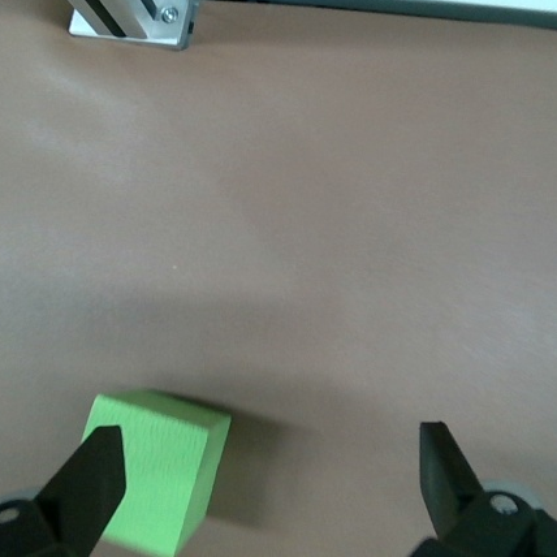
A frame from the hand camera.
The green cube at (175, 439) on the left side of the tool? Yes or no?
yes

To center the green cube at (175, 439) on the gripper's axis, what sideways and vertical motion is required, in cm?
left by 5.2 centimetres, then down by 4.2 centimetres

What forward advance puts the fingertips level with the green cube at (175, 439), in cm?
7.4 centimetres

